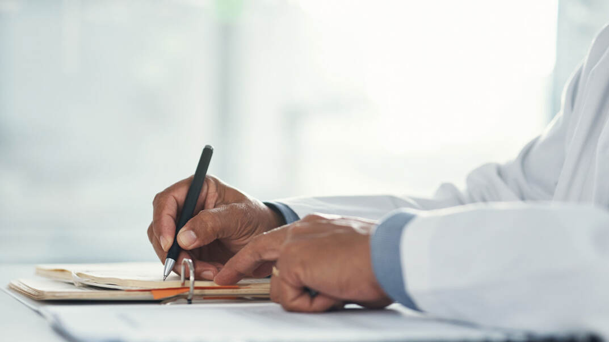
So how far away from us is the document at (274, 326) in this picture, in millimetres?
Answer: Approx. 837 millimeters
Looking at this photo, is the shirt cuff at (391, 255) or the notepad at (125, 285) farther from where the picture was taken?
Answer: The notepad
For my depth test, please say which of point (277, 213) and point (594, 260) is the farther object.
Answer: Point (277, 213)
